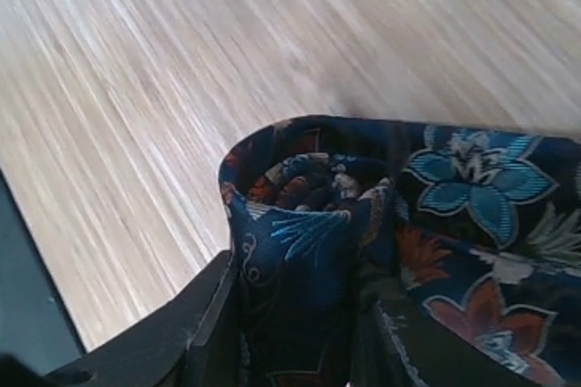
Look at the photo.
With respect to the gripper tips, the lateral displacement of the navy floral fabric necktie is 5.8 cm right.
